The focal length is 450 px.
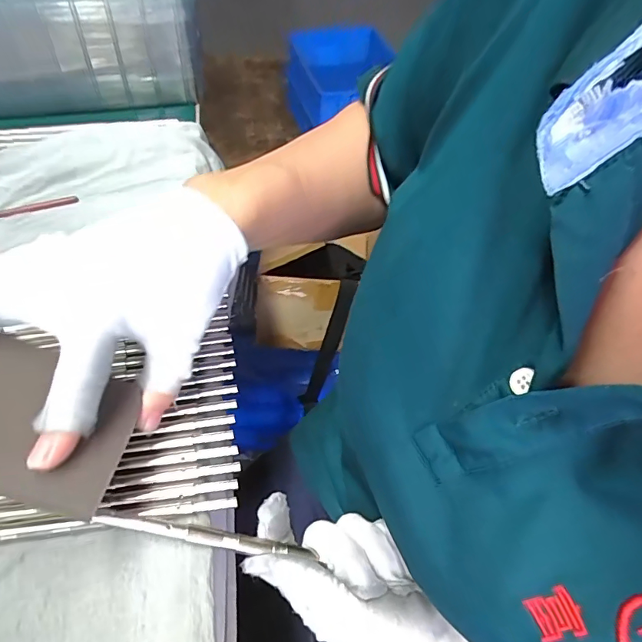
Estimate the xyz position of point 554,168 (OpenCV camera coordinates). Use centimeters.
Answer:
(6.9, -4.3, 15.5)

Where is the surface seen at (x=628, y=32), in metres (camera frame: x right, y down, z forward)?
(0.084, -0.077, 0.153)

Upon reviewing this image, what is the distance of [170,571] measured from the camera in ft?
0.678

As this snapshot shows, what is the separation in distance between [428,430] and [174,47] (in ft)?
1.434

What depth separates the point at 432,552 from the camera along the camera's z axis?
192mm

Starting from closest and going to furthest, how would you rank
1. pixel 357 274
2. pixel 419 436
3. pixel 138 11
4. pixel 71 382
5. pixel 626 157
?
pixel 626 157 → pixel 71 382 → pixel 419 436 → pixel 138 11 → pixel 357 274

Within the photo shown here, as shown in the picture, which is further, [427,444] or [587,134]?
[427,444]

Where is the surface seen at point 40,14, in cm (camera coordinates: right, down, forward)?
(-24.5, -25.6, 41.9)

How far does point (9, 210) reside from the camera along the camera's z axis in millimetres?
376

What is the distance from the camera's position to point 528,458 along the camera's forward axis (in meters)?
0.176

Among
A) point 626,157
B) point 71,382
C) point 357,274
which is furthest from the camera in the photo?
point 357,274

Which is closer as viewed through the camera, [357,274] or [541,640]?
[541,640]

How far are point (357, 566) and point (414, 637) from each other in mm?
44

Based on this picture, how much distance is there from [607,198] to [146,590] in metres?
0.246

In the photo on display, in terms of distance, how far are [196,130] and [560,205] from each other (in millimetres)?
385

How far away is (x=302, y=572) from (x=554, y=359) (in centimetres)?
15.9

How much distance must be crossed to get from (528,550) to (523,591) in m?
0.016

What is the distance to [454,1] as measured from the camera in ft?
0.789

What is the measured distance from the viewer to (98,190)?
39.7 cm

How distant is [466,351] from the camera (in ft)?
0.670

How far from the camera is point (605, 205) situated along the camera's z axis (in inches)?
6.05

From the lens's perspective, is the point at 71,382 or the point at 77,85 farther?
the point at 77,85

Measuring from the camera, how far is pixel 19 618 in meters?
0.188
